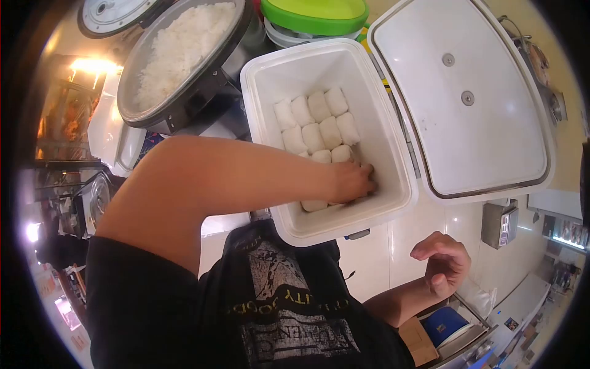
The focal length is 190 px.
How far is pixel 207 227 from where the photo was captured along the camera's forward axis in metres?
0.515

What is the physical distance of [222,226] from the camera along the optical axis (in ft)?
1.694

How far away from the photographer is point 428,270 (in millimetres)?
251

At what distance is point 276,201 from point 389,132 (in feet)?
0.663

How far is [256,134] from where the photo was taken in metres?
0.270

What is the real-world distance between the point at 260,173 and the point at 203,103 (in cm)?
15.3

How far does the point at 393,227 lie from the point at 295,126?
132.2 centimetres

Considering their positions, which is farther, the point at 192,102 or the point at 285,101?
the point at 285,101

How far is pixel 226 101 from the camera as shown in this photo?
25.6 cm

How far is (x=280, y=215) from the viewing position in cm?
27.0

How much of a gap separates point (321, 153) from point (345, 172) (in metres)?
0.120

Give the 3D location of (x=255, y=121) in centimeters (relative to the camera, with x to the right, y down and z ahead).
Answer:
(-8.2, -9.6, 27.0)

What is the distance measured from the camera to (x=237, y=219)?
518 millimetres

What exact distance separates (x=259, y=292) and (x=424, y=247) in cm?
22.3

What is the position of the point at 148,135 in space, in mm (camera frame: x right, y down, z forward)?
(-445, -138, 371)

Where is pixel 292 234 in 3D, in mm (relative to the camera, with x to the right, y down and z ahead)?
(-24, 72, 268)

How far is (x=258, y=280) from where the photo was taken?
231mm

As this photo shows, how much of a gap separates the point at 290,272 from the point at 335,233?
3.33 inches

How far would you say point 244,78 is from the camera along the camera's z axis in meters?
0.271
